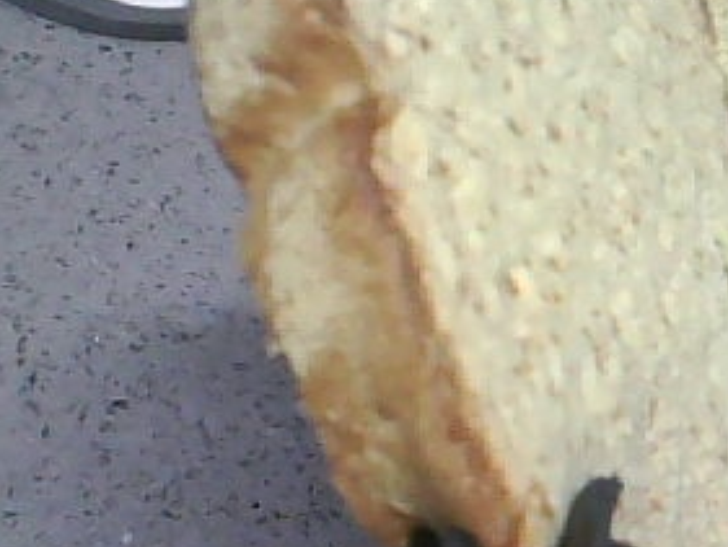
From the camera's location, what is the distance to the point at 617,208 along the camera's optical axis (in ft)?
0.481

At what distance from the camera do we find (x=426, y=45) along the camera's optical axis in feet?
0.408

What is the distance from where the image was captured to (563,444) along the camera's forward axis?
4.88 inches

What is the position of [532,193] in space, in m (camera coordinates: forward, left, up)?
(0.132, -0.017, 0.008)

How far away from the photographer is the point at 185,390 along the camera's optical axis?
1.021 feet

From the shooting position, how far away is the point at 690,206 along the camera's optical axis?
6.45 inches

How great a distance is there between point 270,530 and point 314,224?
0.191 m

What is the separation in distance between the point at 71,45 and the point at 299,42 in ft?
0.830

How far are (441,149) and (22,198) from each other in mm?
227

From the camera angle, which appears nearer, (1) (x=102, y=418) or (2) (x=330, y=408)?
(2) (x=330, y=408)

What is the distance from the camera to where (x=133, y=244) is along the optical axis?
32.9cm

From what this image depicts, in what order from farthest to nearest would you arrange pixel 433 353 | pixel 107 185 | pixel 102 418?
pixel 107 185 → pixel 102 418 → pixel 433 353

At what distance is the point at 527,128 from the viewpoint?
135 mm

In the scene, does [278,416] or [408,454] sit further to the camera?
[278,416]

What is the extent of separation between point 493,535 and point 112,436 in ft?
0.659

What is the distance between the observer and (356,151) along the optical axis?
0.380 ft

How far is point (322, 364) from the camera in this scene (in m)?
0.119

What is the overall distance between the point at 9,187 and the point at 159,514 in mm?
93

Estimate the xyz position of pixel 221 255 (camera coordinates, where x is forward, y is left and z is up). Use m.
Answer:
(0.334, 0.036, 0.004)

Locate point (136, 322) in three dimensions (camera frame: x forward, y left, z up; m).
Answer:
(0.318, 0.054, -0.012)

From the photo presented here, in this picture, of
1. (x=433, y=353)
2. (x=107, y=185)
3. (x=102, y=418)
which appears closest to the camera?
(x=433, y=353)

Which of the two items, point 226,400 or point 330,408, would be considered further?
point 226,400
